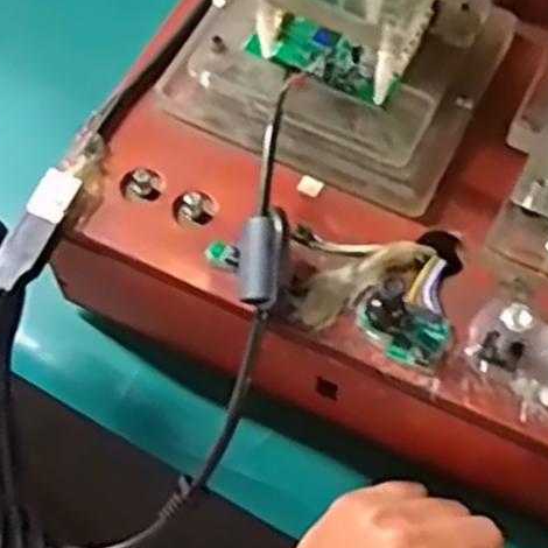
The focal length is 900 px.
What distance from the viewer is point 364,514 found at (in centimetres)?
32.7

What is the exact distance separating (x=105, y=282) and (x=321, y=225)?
4.14 inches

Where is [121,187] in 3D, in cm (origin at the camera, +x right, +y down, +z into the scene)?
(-5.7, -3.2, 34.6)

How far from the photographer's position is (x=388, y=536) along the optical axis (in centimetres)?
31.4

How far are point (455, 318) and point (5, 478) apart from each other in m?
0.169

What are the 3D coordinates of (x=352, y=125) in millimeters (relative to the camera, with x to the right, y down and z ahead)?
(29, -53, 335)

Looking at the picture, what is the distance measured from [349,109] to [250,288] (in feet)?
0.264

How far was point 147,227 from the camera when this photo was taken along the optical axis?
0.336 m

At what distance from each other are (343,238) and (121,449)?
0.225 m

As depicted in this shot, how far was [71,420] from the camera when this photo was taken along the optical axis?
48.7 cm

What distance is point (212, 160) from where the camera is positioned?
1.162 ft

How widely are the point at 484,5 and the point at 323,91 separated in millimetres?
80

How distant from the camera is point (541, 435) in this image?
0.297 meters

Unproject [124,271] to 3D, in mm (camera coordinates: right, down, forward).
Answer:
(-63, 0, 387)

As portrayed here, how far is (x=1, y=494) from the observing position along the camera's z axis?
12.39 inches

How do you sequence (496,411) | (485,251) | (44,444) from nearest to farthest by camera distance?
(496,411) < (485,251) < (44,444)

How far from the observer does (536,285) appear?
327 mm

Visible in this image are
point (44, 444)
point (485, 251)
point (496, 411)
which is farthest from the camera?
point (44, 444)

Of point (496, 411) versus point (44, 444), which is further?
point (44, 444)

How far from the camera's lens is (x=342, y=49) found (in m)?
0.345

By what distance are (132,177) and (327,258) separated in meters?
0.080

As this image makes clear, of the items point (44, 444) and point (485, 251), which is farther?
point (44, 444)
